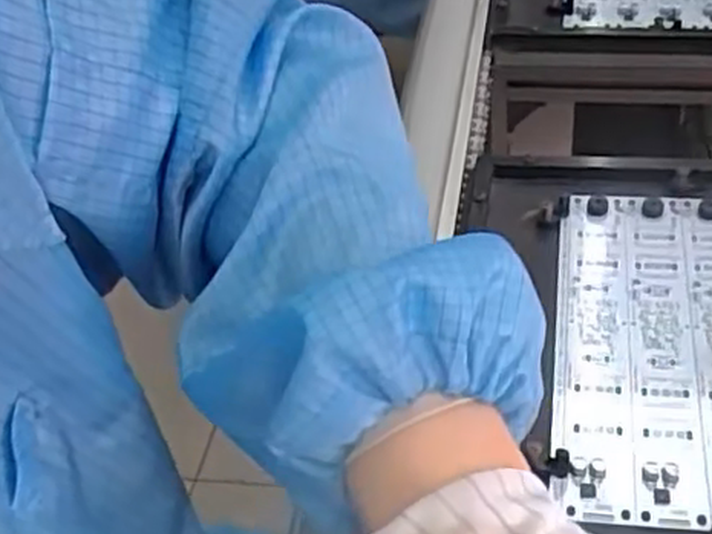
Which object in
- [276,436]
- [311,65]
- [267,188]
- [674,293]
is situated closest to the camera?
[276,436]

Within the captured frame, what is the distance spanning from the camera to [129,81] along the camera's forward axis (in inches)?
11.91

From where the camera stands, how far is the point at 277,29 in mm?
349

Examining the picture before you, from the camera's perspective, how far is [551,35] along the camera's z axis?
62.8 cm

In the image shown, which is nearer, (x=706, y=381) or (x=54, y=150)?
(x=54, y=150)

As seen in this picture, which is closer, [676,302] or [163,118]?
[163,118]

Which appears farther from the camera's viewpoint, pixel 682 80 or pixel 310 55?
pixel 682 80

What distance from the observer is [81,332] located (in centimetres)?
27.3

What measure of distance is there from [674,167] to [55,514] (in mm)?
376

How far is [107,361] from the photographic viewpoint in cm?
28.8

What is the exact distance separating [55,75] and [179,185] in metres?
0.06

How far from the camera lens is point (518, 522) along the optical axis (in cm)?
24.3

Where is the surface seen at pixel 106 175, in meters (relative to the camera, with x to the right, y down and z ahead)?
(-0.080, -0.029, 0.300)

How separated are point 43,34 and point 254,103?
2.98 inches

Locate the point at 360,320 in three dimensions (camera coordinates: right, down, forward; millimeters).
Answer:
(2, 15, 252)

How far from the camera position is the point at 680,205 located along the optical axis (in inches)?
19.22

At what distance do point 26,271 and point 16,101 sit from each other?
0.06 metres

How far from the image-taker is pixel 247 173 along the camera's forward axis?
324 mm

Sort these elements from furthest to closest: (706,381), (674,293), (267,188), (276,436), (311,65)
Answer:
(674,293)
(706,381)
(311,65)
(267,188)
(276,436)

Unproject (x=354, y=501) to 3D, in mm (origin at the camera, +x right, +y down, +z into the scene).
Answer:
(0, 73, 276)

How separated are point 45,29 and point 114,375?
10.7cm

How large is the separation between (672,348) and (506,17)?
326 mm

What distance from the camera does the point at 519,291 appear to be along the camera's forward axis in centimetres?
28.7
